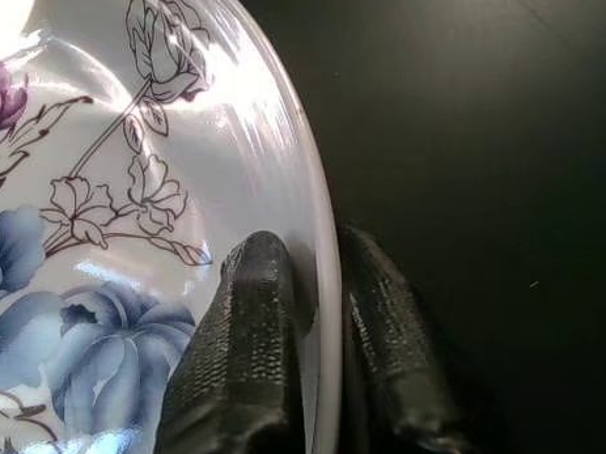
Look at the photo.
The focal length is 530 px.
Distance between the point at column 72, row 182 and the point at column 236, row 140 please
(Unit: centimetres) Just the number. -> 4.8
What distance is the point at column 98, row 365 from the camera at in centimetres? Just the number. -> 11.0
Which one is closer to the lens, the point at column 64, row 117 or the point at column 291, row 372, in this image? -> point at column 291, row 372
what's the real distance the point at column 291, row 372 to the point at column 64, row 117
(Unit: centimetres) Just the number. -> 10.6
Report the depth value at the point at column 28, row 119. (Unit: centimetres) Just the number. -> 13.8
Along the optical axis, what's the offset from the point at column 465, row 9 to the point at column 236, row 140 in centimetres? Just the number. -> -3.2
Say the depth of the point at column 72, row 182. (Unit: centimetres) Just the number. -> 12.9
